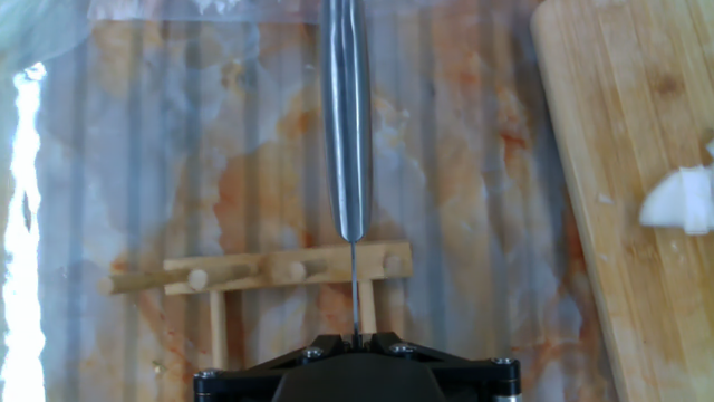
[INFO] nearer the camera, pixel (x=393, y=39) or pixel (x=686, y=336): pixel (x=686, y=336)
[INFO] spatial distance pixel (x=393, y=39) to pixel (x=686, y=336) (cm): 25.7
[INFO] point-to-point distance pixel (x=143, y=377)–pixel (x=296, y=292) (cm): 11.4
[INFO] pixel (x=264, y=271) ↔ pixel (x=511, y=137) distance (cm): 18.1
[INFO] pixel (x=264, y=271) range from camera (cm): 31.7
